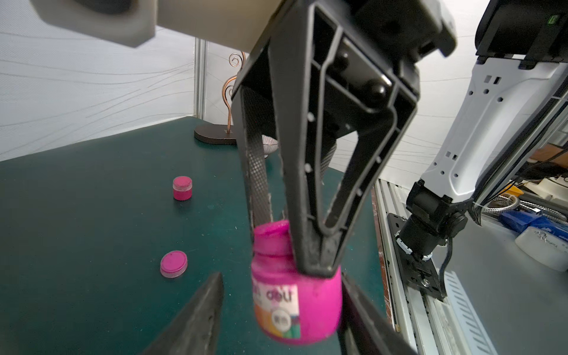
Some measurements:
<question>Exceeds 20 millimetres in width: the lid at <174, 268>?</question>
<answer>Yes</answer>
